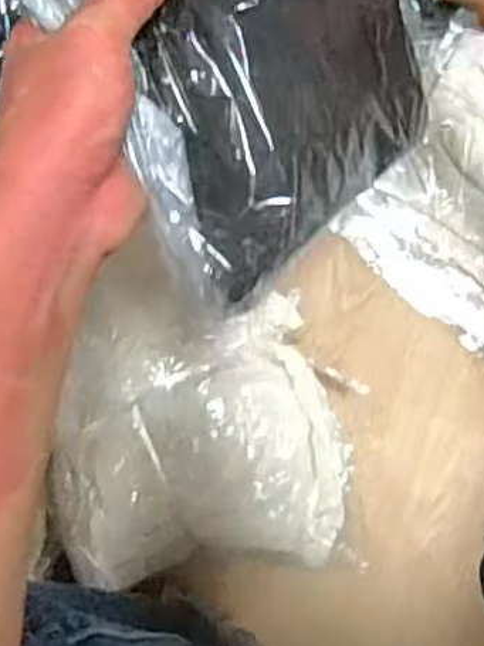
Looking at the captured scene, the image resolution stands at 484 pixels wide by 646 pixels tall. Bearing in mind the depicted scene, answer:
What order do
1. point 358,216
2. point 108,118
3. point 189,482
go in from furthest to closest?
point 358,216, point 189,482, point 108,118

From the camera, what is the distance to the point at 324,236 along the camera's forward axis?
0.803 metres

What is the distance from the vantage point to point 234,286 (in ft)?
1.214

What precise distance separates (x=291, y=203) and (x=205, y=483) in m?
0.336

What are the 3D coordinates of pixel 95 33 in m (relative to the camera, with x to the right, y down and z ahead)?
(-0.055, -0.109, 0.327)

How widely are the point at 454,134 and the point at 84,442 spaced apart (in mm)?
408

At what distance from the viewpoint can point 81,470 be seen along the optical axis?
2.294ft

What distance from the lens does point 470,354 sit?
0.799m

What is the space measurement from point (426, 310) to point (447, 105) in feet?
0.603

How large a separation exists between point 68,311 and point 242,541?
365 mm

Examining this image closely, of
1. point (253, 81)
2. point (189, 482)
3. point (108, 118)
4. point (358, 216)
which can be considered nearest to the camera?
point (108, 118)

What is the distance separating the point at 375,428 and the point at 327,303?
11.7 centimetres

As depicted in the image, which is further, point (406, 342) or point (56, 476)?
point (406, 342)

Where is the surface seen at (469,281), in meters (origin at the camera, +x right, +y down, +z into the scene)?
(0.201, -0.037, 0.790)

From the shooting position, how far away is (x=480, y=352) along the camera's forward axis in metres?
0.797

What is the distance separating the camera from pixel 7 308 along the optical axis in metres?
0.321

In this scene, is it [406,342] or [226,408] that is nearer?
[226,408]

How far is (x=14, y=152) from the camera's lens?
0.323 metres

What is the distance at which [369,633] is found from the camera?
774 mm

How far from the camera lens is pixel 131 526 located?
2.250ft

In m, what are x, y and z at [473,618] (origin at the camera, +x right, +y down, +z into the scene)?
(0.192, 0.242, 0.767)

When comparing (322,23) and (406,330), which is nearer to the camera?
(322,23)

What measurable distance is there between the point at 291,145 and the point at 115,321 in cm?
34.4
